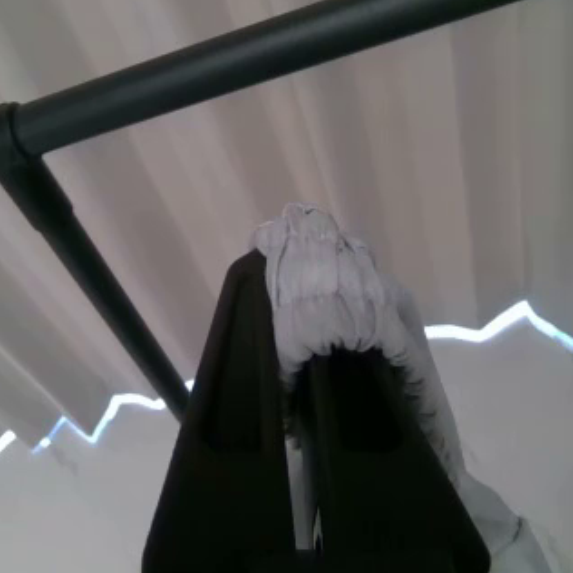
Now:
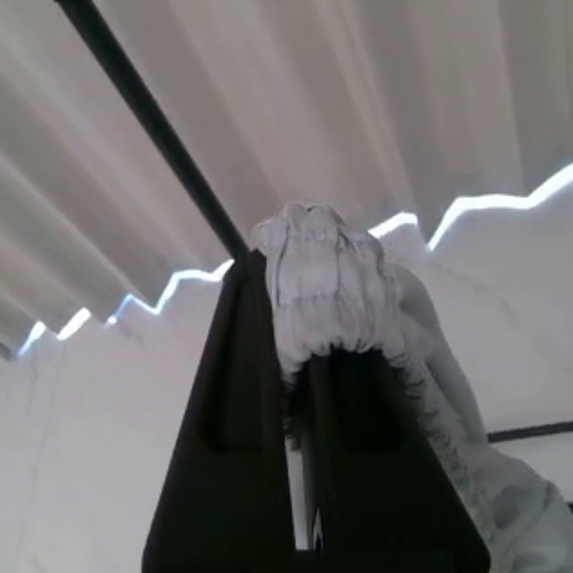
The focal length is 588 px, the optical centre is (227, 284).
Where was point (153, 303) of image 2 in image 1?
[89, 431]
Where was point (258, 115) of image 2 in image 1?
[216, 245]
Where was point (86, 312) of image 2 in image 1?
[12, 435]
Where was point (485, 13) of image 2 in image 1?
[448, 165]
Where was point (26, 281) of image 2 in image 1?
out of view
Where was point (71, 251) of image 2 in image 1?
[2, 372]
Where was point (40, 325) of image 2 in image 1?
out of view
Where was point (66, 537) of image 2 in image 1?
out of view
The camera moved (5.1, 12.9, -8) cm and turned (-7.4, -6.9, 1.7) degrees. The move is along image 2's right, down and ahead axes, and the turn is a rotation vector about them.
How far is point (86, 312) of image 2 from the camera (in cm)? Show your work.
In image 1: (12, 435)
Lens distortion: small
Without the rotation = (12, 435) rotated by (7.4, 6.9, -1.7) degrees = (97, 357)
Shift in y = 357 − 312 = 45 px
Pixels from centre = 357 − 284 = 73 px
Depth = (focal length × move down − pixels from centre × move ahead) ÷ shift = (588 × 12.9 − 73 × (-8)) ÷ 45 = (7585.2 − (-584)) ÷ 45 = 8169.2 ÷ 45 = 181.5 cm
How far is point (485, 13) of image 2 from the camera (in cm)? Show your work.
In image 1: (448, 165)
Lens distortion: small
Without the rotation = (448, 165) rotated by (7.4, 6.9, -1.7) degrees = (538, 66)
Shift in x = 538 − 485 = 53 px
Pixels from centre = 538 − 227 = 311 px
Depth = (focal length × move right − pixels from centre × move ahead) ÷ shift = (588 × 5.1 − 311 × (-8)) ÷ 53 = (2998.8 − (-2488)) ÷ 53 = 5486.8 ÷ 53 = 103.5 cm
